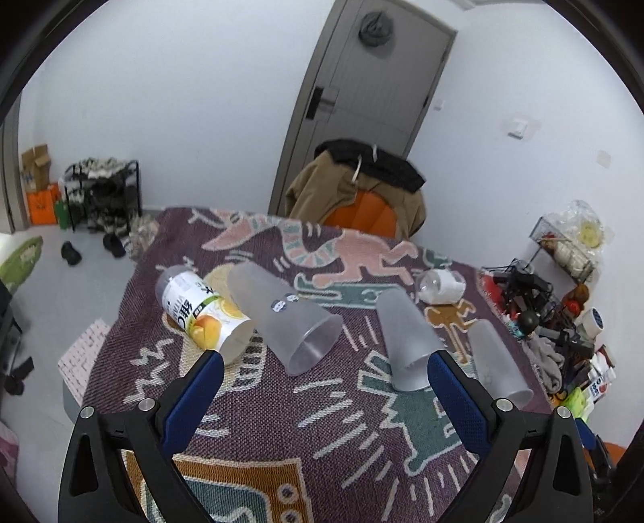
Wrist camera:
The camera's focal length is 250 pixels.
Which of the two, point (x=360, y=386) or point (x=341, y=91), is further from the camera? Use a full sentence.
Of point (x=360, y=386) and point (x=341, y=91), the more remote from the camera is point (x=341, y=91).

How far away does the patterned rug located at (x=282, y=435) sit from the point where this was shot? A rough figure will do. Use a full sentence.
The range from the camera to the patterned rug located at (x=282, y=435) is 9 in.

distance camera point (x=245, y=443)
A rough figure will do. Use a full sentence.
The depth of point (x=245, y=443) is 8 in.

Find the distance between the yellow-labelled bottle located at (x=201, y=314) and the camera. A rough figure will do. Use a full sentence.
Seen from the camera, the yellow-labelled bottle located at (x=201, y=314) lies at a depth of 9 in.

Which sits closer to the camera, point (x=384, y=144) or point (x=197, y=139), in this frame? Use a full sentence.
Comparing point (x=384, y=144) with point (x=197, y=139), the nearer to the camera is point (x=197, y=139).

which one is more distant point (x=393, y=192) or point (x=453, y=205)
Use a full sentence.
For point (x=393, y=192) versus point (x=453, y=205), the deeper object is point (x=453, y=205).

